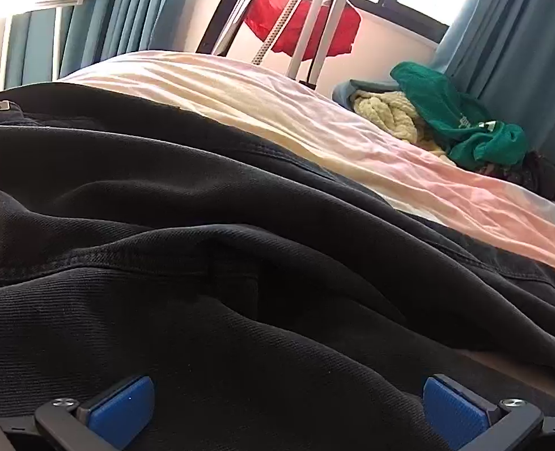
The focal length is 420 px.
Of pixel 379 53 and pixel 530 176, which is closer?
pixel 530 176

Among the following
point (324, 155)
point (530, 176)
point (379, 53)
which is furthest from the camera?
point (379, 53)

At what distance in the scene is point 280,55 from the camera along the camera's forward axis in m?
1.463

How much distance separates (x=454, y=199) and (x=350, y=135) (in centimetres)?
17.5

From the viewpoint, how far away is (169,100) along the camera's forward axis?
466mm

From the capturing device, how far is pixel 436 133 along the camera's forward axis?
1509mm

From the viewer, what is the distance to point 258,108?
0.535 metres

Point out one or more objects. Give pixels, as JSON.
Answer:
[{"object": "black trousers", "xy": [172, 232]}]

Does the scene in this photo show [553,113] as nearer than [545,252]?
No

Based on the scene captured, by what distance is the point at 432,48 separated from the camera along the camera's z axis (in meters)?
1.698

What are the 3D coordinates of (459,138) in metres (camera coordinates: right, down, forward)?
(0.672, -0.340, 1.460)

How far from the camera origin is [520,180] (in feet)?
4.400

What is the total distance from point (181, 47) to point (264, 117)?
146.3 cm

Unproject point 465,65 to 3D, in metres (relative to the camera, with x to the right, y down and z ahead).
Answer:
(0.787, -0.705, 1.598)

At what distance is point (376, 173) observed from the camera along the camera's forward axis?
0.506 metres

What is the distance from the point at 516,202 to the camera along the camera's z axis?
2.161 feet

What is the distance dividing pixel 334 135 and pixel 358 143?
3.6cm

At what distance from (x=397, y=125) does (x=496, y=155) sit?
376 mm
